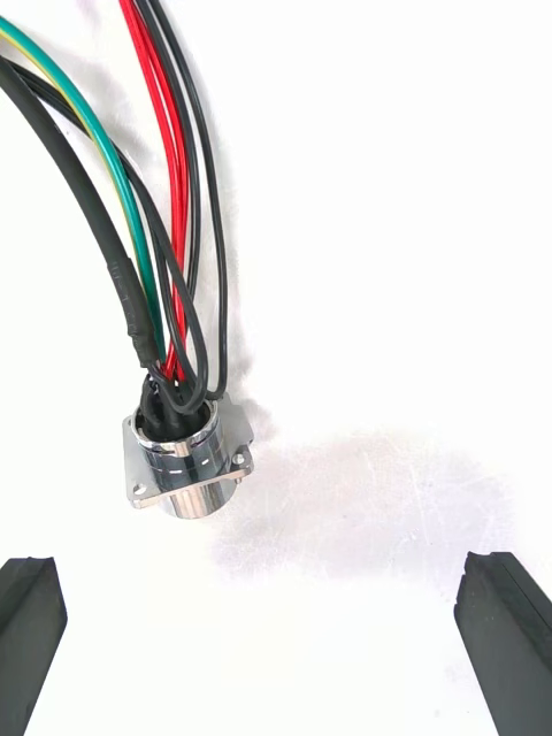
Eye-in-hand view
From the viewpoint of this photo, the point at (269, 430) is 13.9cm away.
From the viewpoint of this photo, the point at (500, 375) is 14.3cm away.
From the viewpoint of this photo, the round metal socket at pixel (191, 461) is 10.7cm away.
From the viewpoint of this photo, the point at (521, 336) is 14.0cm away.
